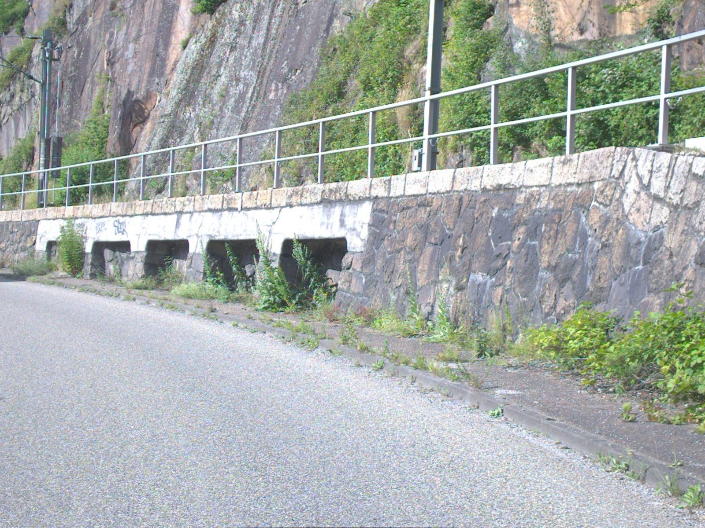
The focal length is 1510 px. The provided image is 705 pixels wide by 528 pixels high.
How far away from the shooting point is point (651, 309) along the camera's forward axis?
1371 cm

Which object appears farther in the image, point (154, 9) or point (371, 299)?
point (154, 9)

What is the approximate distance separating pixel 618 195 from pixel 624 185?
11 centimetres

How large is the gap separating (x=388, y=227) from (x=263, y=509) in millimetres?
13285

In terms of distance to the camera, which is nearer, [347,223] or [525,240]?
[525,240]

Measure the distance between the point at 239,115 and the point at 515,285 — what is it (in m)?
33.7

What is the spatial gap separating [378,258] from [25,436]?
1067 centimetres

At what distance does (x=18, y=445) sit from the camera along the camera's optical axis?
439 inches

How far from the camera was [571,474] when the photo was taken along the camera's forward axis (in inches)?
378

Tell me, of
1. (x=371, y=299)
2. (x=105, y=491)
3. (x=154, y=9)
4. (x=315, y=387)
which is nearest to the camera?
(x=105, y=491)

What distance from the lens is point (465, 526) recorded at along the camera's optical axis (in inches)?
317

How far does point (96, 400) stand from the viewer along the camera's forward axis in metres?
13.9

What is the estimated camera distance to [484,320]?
1745cm

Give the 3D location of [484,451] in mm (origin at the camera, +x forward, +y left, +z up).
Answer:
(10661, -932, -1316)

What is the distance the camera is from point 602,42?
31.1m

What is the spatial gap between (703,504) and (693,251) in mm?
5372

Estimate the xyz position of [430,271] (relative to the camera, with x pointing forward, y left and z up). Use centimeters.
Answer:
(1985, -102, -10)

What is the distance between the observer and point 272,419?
1246cm

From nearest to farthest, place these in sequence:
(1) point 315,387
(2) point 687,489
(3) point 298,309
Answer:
(2) point 687,489
(1) point 315,387
(3) point 298,309

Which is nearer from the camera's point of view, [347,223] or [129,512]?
[129,512]

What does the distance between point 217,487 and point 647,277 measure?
239 inches

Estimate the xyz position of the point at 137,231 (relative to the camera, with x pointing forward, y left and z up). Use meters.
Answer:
(33.79, 4.81, 0.72)

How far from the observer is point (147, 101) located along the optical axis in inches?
2320
